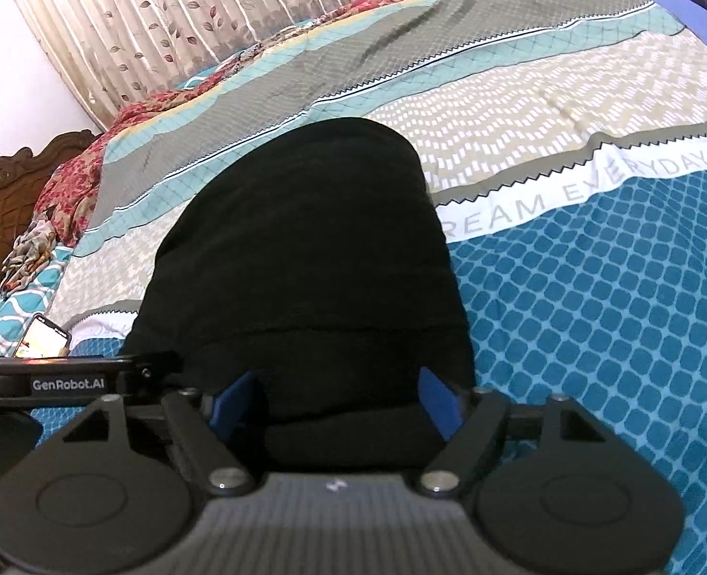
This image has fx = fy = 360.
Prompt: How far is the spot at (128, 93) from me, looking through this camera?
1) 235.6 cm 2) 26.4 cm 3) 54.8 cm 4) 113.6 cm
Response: 4

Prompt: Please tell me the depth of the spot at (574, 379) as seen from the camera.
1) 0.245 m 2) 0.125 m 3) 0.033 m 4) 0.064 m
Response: 2

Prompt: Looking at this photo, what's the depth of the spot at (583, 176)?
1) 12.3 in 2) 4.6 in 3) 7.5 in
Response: 3

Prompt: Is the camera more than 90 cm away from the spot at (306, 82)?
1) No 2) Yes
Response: 1

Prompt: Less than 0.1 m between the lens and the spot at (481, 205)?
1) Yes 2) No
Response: 2

